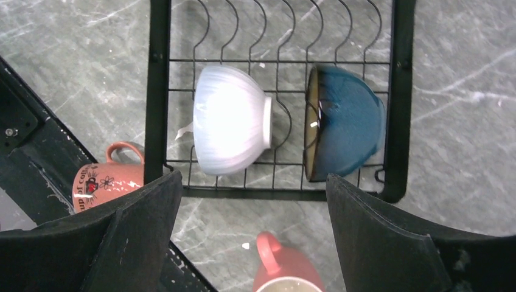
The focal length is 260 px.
Looking at the image, are the gripper's fingertips to the left or to the right of the small glossy teal bowl at (344,112)? left
Is the round white ceramic bowl at (232,103) or the pink mug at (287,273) located closer to the gripper's fingertips? round white ceramic bowl
Direction in the image for moving the small glossy teal bowl at (344,112) to the pink mug? Answer up or down. down
Is 2 inches forward too short, in the sense that the gripper's fingertips would stop short of the small glossy teal bowl at (344,112)? Reply YES or NO. YES
